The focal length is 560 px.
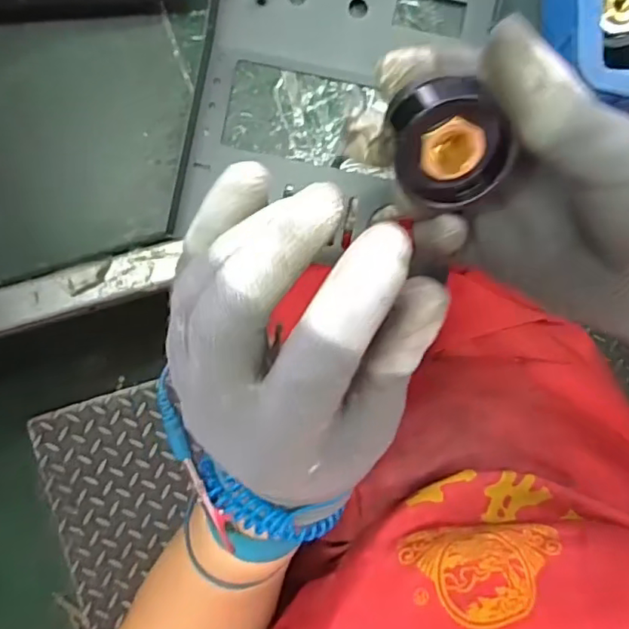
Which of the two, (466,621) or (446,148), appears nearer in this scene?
(446,148)

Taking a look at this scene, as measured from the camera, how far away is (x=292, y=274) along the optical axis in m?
0.161

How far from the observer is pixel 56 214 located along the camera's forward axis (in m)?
0.326

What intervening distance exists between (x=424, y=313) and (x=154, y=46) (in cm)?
23.6

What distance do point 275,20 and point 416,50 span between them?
0.158m

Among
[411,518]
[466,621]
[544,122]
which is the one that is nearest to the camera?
[544,122]

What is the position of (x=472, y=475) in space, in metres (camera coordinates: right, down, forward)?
(0.094, 0.089, 0.327)

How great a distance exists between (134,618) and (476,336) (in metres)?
0.304

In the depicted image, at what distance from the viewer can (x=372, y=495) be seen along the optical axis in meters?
0.375

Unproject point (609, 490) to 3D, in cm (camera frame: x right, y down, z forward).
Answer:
(19.8, 11.4, 36.7)

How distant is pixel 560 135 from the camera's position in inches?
6.00

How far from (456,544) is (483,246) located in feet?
0.505

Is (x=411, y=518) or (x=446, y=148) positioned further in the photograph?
(x=411, y=518)

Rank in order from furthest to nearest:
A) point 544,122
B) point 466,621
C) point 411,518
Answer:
point 411,518
point 466,621
point 544,122

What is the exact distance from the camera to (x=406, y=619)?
10.59 inches

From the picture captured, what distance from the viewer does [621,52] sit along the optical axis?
256 millimetres

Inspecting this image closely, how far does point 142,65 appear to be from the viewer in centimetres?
31.0

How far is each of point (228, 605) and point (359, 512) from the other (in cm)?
9.3

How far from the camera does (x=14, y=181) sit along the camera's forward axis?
32.5 cm

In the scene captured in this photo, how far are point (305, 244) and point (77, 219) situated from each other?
21.2 centimetres

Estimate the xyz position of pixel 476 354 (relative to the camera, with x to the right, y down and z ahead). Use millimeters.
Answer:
(138, 30, 461)

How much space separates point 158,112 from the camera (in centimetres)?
31.3
